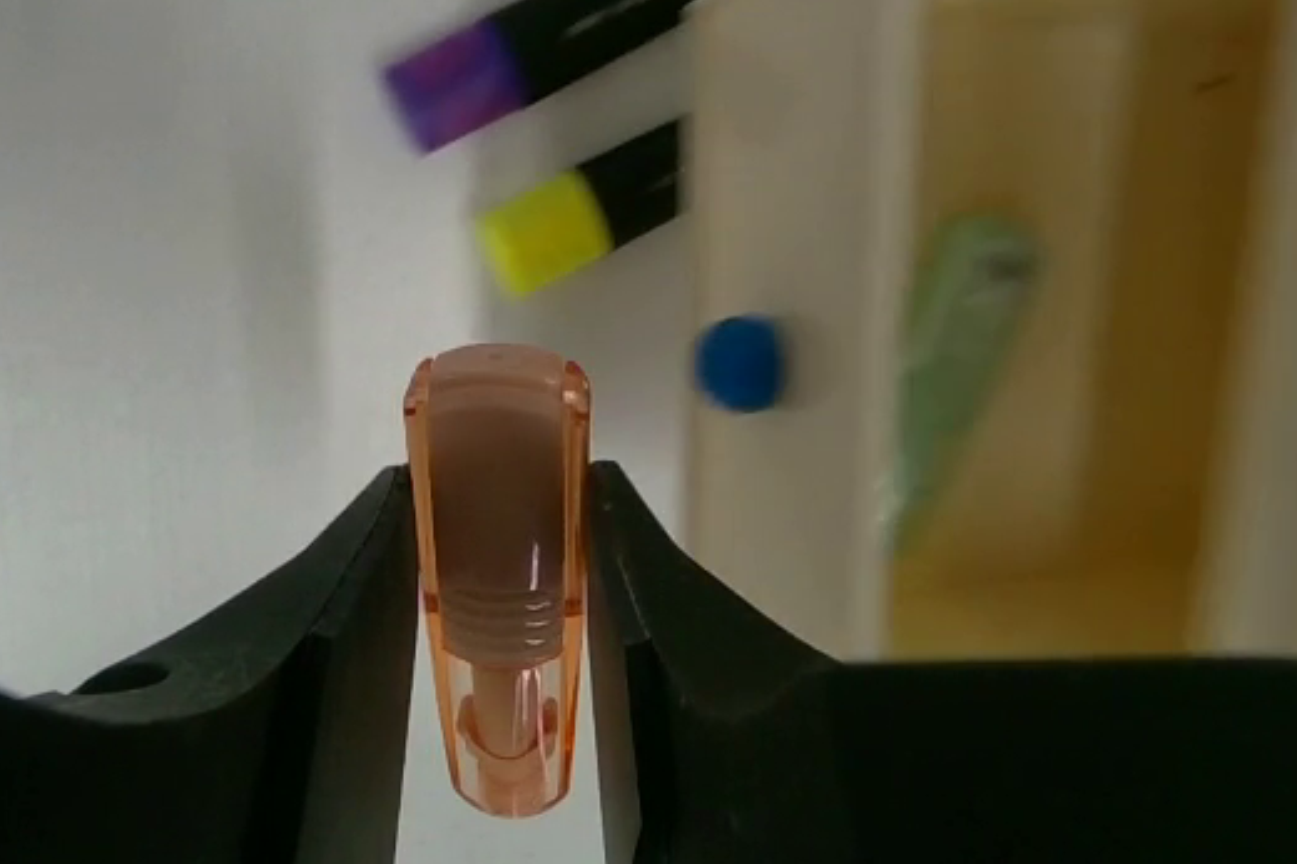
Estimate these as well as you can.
> Which side of the translucent orange marker at pixel (499,578), left or right in the camera view, faces away from the blue knob?
left
> Along the image's horizontal, which way should someone push the translucent orange marker at pixel (499,578) to move it toward the blue knob, right or left?
right
> Would `dist(the translucent orange marker at pixel (499,578)) < dist(the yellow-capped marker at pixel (583,202))` evaluate to true, with dist measured from the camera?
yes
> Using the usual image convention with the origin at the top-left corner, which has a smaller row index: the yellow-capped marker at pixel (583,202) or the purple-capped marker at pixel (548,38)?
the purple-capped marker
